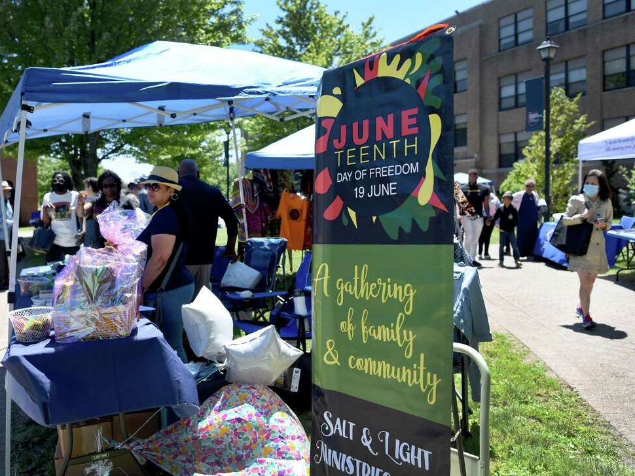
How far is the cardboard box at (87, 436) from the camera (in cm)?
350.0
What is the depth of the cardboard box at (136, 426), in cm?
373.4
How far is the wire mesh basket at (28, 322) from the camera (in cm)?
325.8
